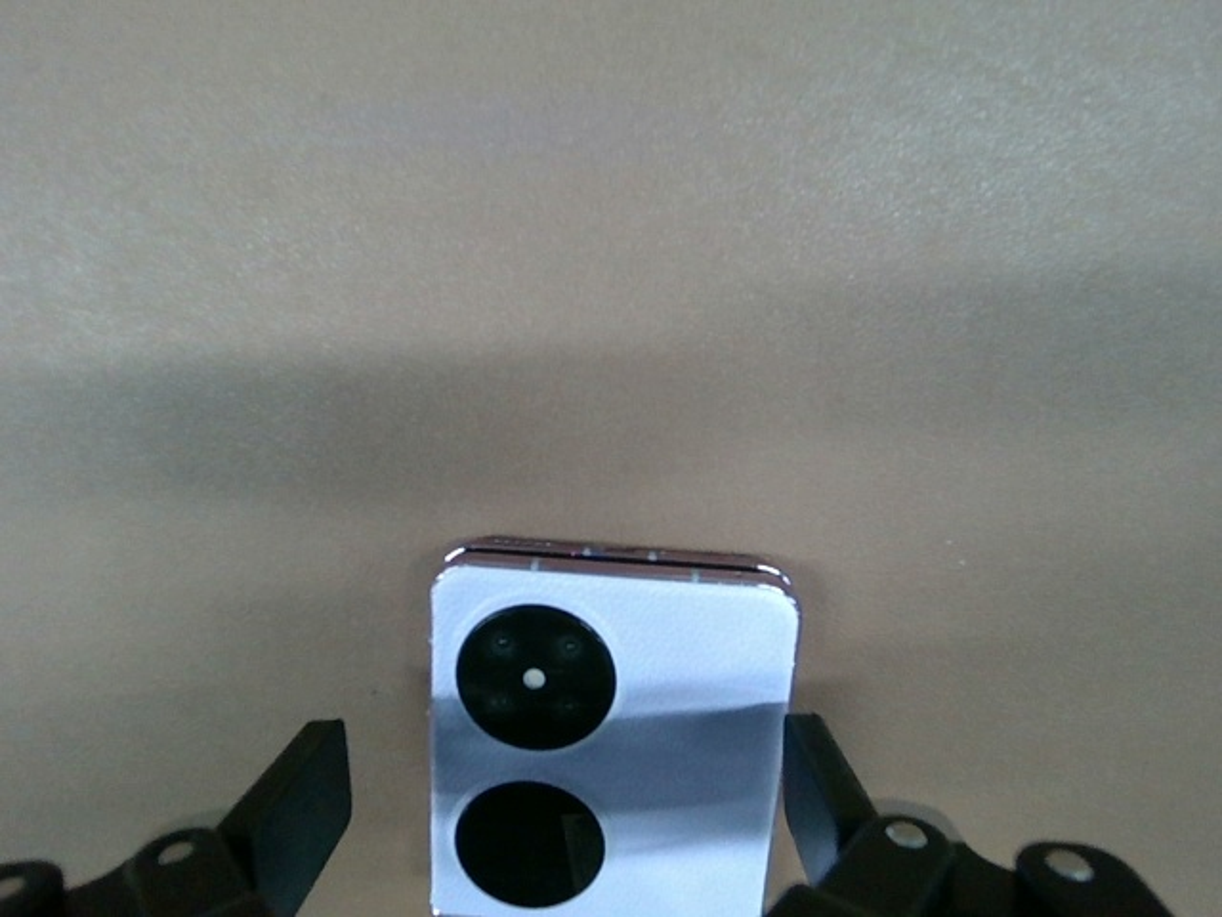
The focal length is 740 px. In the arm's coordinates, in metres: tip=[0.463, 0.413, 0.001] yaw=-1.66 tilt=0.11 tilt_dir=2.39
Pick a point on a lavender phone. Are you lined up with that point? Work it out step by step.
Lavender phone: pixel (608, 742)
Where the gripper would land: (567, 730)
Error right in the picture ≈ 0.011 m
Error up in the picture ≈ 0.004 m
Picture right, in the arm's axes = (cos(yaw), sin(yaw)) = (cos(-1.66), sin(-1.66)) = (-0.089, -0.996)
Picture up, in the arm's axes = (-sin(yaw), cos(yaw)) = (0.996, -0.089)
Move = error right × picture right + error up × picture up = 0.011 × (-0.089, -0.996) + 0.004 × (0.996, -0.089) = (0.003, -0.011) m
Target = tip + move = (0.463, 0.413) + (0.003, -0.011) = (0.466, 0.402) m
Length of the move = √(0.003² + (-0.011)²) = 0.011 m
Lined up (within 0.02 m)? 0.011 < 0.02, so yes
